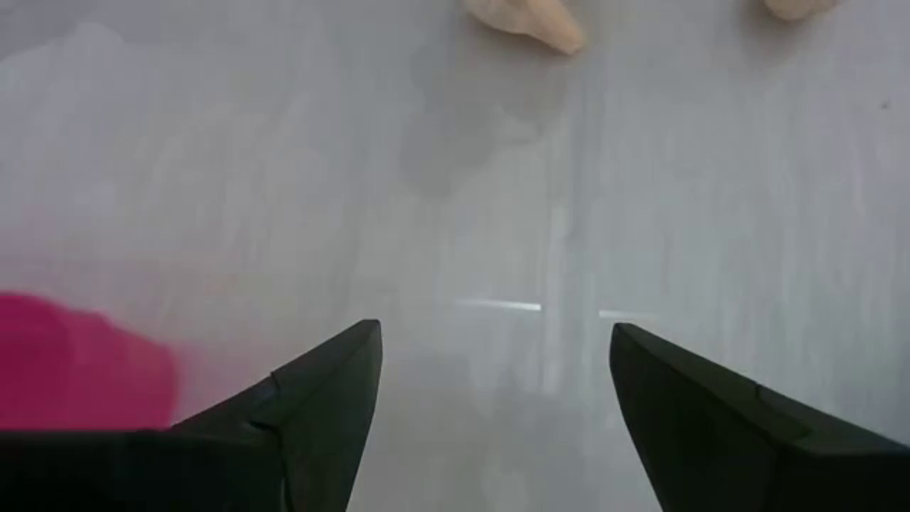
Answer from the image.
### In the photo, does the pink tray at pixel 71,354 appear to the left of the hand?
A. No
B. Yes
B

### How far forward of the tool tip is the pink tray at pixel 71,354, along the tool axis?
2.0 cm

